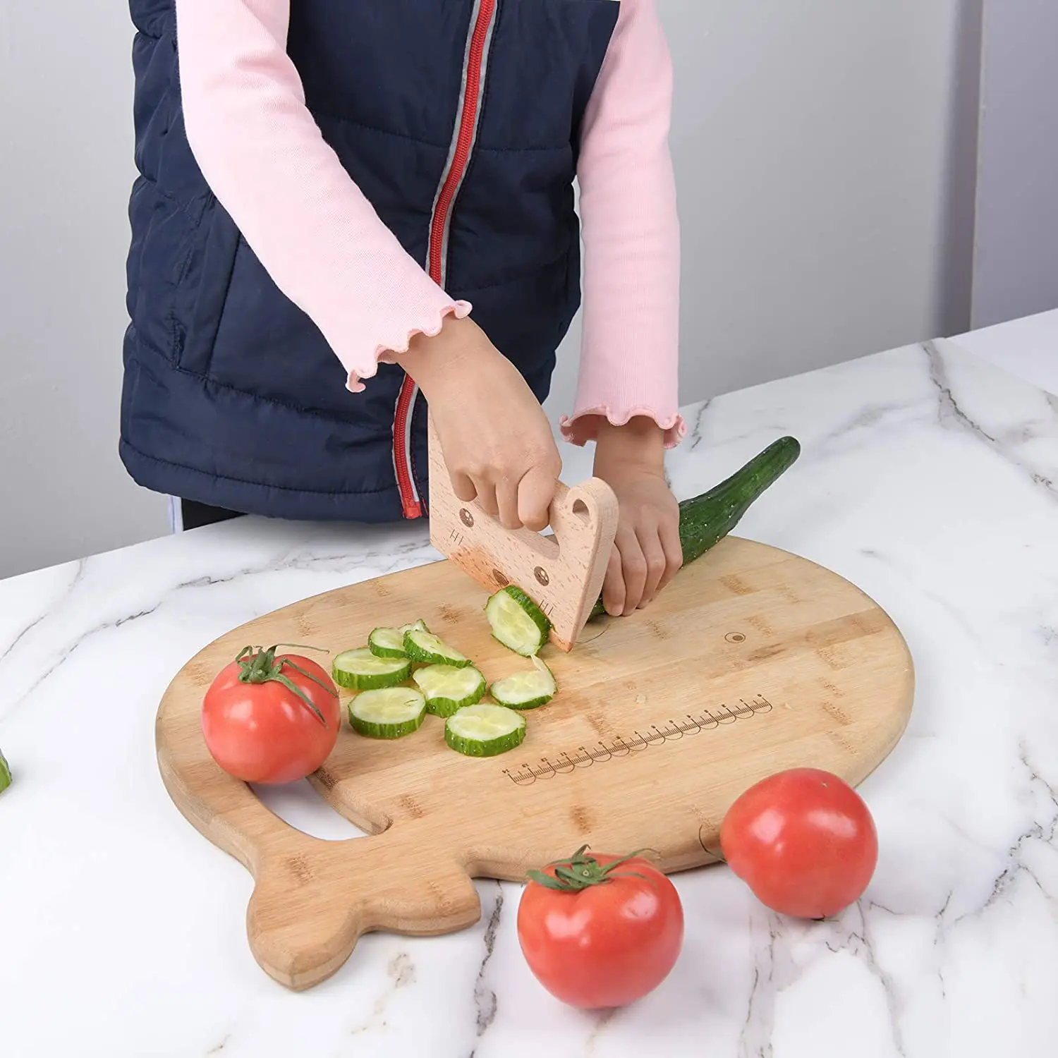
End to end, the cucumber slice located at (484, 730) spans about 4.1 centimeters.
The red tomato located at (600, 929) is roughly 7.1 centimeters across.
In the depth comparison of the bamboo cutting board located at (575, 759) and the red tomato located at (600, 929), the closer one is the red tomato.
Of the cucumber slice located at (484, 730) and the cucumber located at (728, 501), the more remote from the camera is the cucumber.
